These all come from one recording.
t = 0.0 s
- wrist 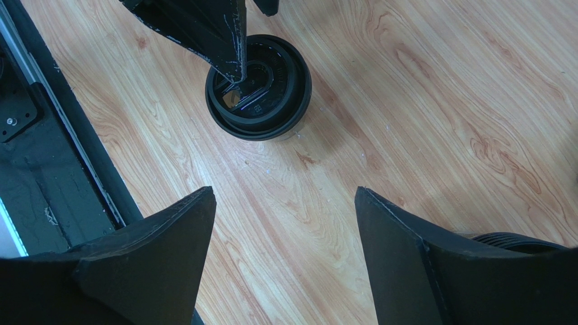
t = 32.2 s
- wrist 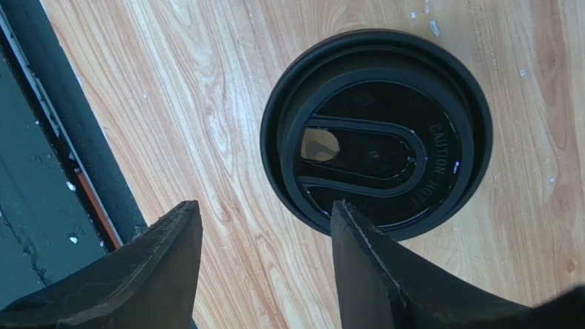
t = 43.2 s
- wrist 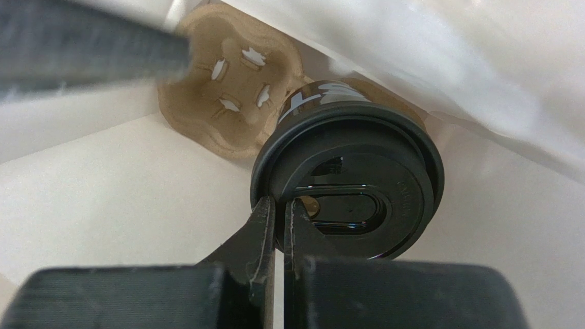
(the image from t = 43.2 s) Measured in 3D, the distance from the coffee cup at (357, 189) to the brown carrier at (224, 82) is 20 cm.
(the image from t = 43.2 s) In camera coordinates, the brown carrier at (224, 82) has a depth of 29 cm.
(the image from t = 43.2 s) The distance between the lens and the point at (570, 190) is 30 cm.
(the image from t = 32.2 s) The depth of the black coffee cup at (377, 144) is 18 cm.
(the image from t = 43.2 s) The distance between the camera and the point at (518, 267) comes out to 32 cm.
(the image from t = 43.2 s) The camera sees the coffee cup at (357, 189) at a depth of 14 cm.
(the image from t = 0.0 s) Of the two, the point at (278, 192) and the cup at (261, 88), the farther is the point at (278, 192).
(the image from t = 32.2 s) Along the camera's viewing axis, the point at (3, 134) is 31 cm out.
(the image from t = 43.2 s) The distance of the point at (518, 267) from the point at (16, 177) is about 53 cm.
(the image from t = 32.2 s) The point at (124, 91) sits 29 cm from the camera.
